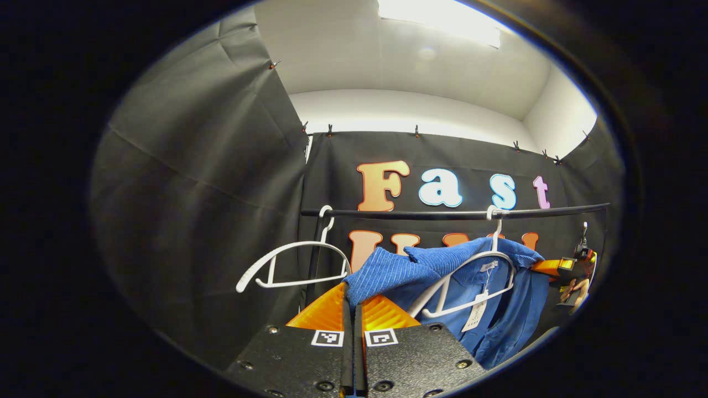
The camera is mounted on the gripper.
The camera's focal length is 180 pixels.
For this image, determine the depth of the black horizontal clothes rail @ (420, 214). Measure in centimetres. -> 30.3 centimetres
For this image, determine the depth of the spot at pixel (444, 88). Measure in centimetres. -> 172.3 centimetres
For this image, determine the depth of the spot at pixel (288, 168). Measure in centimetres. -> 85.5 centimetres
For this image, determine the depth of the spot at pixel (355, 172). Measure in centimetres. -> 94.7 centimetres
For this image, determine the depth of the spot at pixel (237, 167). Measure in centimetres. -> 46.1 centimetres
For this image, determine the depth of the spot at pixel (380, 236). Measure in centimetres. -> 80.0 centimetres
